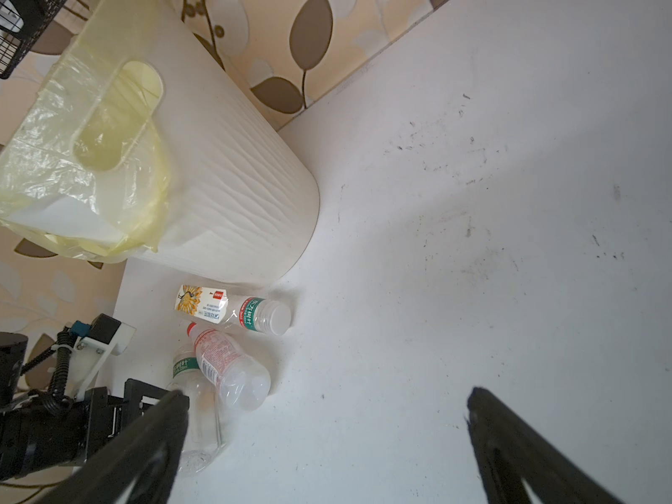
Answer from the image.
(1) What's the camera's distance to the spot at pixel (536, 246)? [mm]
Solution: about 263 mm
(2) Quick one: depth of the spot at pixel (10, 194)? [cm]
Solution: about 19.7 cm
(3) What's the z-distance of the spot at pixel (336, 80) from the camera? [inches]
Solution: about 21.7 in
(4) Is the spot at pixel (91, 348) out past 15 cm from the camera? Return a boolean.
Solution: true
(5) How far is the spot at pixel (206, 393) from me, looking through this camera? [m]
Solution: about 0.396 m
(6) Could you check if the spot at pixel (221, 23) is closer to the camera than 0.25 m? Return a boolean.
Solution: false
